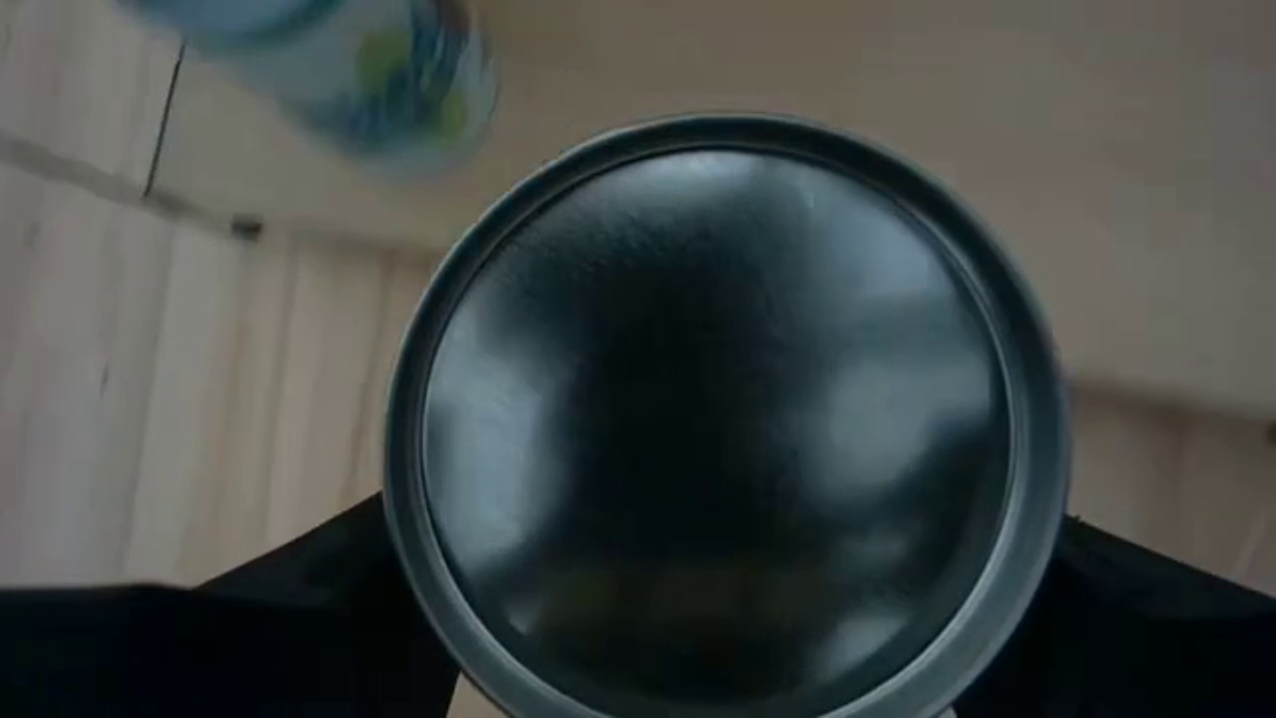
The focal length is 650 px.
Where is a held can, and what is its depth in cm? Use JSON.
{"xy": [718, 417], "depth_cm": 7.2}
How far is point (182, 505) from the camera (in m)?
0.263
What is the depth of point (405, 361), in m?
0.075
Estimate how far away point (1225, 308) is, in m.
0.193
